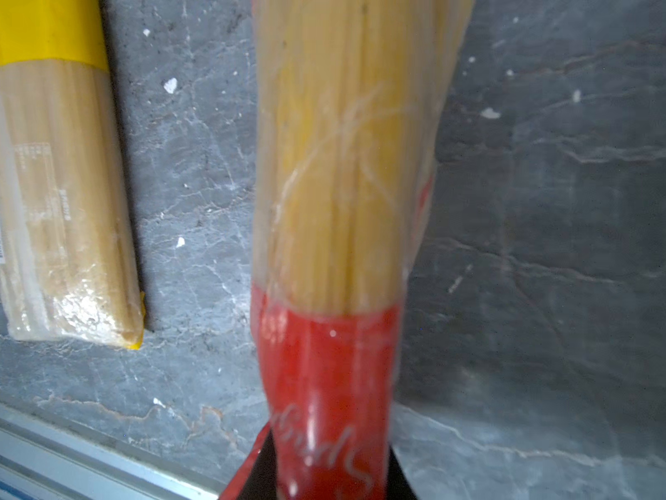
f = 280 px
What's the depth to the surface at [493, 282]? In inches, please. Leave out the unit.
4.4

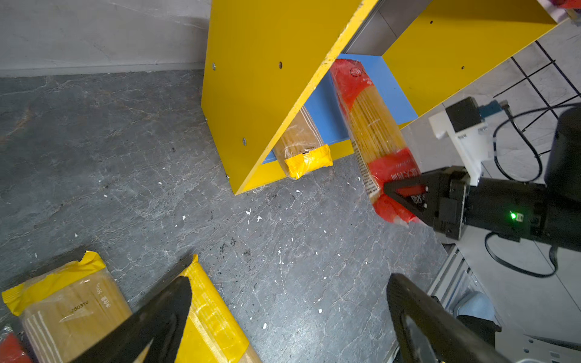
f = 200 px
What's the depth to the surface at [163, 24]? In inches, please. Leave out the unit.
15.3

